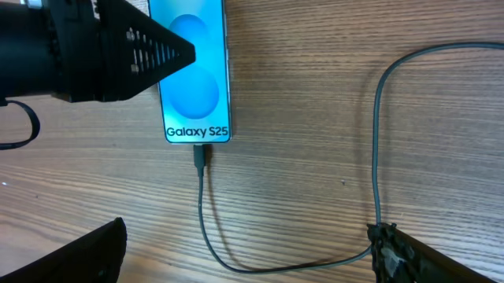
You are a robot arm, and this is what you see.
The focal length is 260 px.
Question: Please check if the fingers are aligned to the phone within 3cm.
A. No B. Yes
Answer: A

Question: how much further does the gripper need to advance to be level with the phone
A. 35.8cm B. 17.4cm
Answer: B

